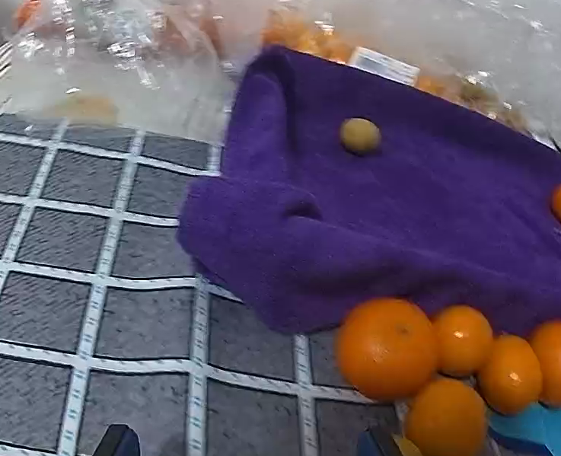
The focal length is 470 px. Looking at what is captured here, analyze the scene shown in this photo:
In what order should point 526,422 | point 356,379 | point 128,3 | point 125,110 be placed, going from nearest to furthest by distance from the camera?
point 356,379 → point 526,422 → point 125,110 → point 128,3

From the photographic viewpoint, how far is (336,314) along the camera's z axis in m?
0.19

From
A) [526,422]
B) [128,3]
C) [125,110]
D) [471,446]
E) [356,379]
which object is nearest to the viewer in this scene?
[471,446]

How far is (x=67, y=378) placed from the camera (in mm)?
144

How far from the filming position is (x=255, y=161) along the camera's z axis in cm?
21.0

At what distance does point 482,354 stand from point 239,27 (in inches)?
10.89

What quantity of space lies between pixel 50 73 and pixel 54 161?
0.08 meters

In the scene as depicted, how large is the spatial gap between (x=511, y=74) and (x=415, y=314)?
0.37 meters

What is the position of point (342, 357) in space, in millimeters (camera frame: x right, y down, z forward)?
(24, 48, 171)

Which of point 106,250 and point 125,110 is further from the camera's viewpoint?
point 125,110

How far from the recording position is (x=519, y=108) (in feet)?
1.34

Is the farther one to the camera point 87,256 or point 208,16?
point 208,16

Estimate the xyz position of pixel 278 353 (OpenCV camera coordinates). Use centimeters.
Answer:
(-0.1, 4.8, 17.7)

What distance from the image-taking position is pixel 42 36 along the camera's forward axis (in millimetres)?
256

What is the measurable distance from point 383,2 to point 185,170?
0.926ft

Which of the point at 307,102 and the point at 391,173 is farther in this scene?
the point at 307,102

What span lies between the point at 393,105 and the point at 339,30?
0.348 ft

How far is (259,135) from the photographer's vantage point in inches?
8.94

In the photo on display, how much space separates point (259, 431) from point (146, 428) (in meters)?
0.04

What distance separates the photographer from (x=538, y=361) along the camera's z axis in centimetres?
18.4

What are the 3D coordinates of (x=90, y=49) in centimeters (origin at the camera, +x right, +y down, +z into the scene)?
(-12.0, -12.2, 27.4)

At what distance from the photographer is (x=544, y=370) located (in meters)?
0.18

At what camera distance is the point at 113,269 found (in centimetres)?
18.5
